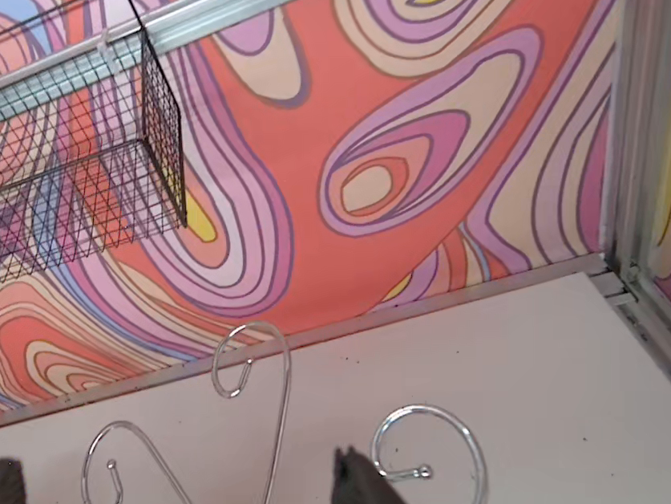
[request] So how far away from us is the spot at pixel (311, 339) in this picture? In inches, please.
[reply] about 30.2 inches
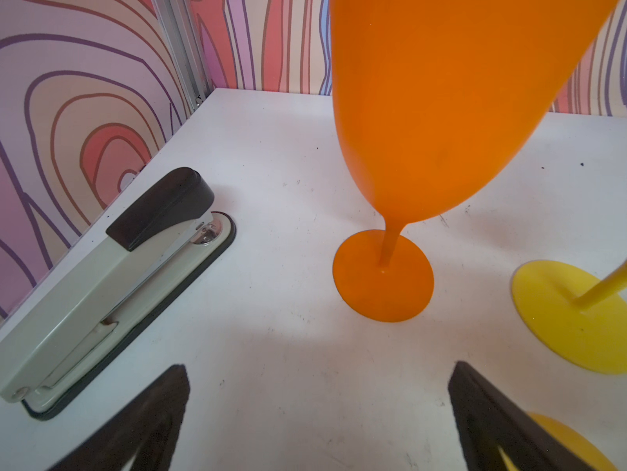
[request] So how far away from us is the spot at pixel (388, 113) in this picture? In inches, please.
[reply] about 3.2 inches
